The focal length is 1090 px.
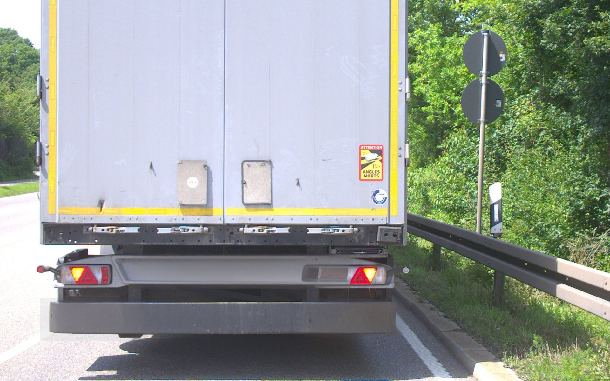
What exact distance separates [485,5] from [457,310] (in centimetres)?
1536

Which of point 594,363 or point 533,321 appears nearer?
point 594,363

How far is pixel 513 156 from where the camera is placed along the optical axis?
21740mm

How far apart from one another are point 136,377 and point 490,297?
479 centimetres

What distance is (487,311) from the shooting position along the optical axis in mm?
10494

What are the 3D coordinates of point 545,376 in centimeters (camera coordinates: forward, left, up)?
(737, -164, -128)

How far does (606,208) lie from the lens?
15.3 metres

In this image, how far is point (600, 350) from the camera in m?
8.71

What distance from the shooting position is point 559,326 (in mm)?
9870

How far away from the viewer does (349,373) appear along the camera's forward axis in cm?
793

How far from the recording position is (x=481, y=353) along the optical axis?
851 cm

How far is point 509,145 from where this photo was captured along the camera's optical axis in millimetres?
21523

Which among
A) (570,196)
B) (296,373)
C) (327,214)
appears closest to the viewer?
(327,214)

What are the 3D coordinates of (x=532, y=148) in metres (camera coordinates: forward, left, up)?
(20.20, -4.26, 0.70)

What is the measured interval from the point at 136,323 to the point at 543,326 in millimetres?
4119

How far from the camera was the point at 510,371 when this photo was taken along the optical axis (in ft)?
25.6

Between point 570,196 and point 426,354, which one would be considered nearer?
point 426,354

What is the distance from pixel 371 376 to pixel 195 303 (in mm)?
1560

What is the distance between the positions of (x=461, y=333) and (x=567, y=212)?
717 cm

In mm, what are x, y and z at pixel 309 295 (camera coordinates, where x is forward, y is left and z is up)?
(8462, -50, -837)

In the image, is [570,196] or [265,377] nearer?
[265,377]

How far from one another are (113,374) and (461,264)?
25.9ft

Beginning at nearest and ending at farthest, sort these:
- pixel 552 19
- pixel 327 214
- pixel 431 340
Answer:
pixel 327 214 < pixel 431 340 < pixel 552 19
